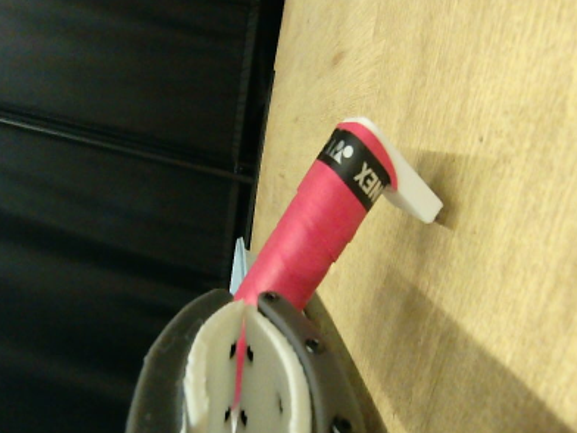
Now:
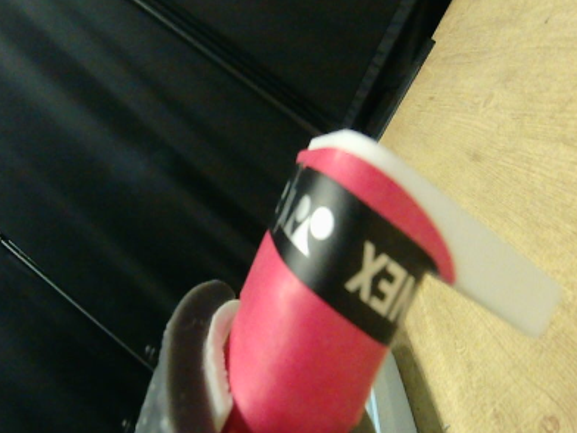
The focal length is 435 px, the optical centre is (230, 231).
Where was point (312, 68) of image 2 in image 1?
[194, 117]
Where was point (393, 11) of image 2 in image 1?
[240, 60]
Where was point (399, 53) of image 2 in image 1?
[255, 89]
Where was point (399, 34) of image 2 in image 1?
[250, 75]
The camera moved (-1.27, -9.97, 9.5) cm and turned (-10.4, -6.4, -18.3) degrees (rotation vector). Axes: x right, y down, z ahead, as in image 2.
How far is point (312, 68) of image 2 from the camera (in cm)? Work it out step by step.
Match in image 1: (194, 117)
Lens distortion: small
Without the rotation = (194, 117) rotated by (10.4, 6.4, 18.3) degrees = (295, 30)
Shift in y = 30 - 68 = -38 px
Pixels from centre = 30 - 231 = -201 px
Depth = (focal length × move down - pixels from centre × move ahead) / shift = (435 × (-9.97) - (-201) × 9.5) / (-38) = (-4336.95 - (-1909.5)) / (-38) = -2427.45 / (-38) = 63.9 cm
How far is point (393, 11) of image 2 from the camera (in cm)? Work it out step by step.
Match in image 1: (240, 60)
Lens distortion: small
Without the rotation = (240, 60) rotated by (10.4, 6.4, 18.3) degrees = (364, -20)
Shift in y = -20 - 11 = -31 px
Pixels from centre = -20 - 231 = -251 px
Depth = (focal length × move down - pixels from centre × move ahead) / shift = (435 × (-9.97) - (-251) × 9.5) / (-31) = (-4336.95 - (-2384.5)) / (-31) = -1952.45 / (-31) = 63.0 cm
